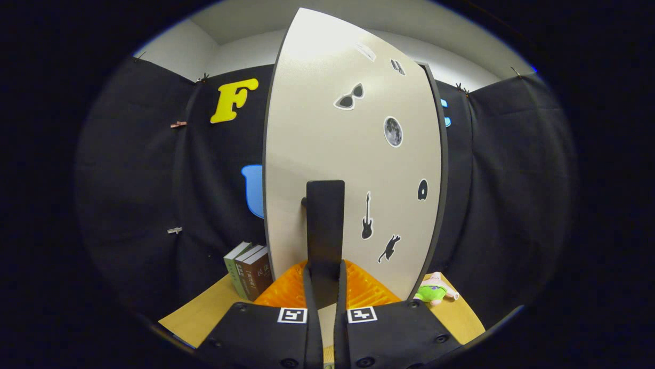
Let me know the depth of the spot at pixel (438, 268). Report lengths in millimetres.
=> About 880 millimetres.
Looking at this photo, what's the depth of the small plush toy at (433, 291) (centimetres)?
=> About 44.8 centimetres.
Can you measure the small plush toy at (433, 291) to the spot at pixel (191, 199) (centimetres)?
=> About 125.4 centimetres.
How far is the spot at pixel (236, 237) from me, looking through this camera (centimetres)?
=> About 78.7 centimetres.
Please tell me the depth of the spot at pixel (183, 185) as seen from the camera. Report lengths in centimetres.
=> About 73.2 centimetres.
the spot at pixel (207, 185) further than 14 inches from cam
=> Yes.
